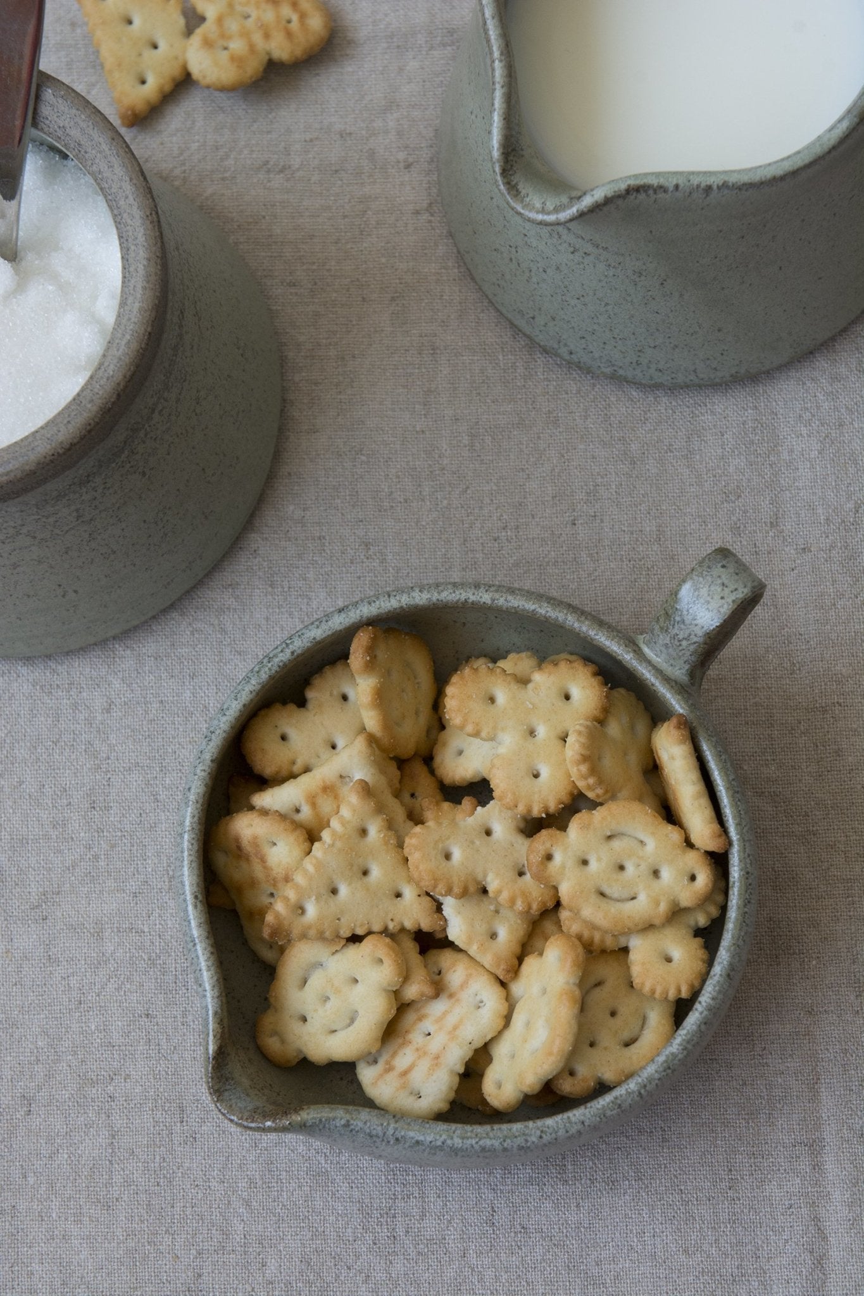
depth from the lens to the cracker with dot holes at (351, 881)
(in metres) 0.419
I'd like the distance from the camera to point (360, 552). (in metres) 0.466
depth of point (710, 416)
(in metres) 0.470
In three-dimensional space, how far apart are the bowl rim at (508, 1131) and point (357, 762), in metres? 0.085
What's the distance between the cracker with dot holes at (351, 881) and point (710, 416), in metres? 0.143
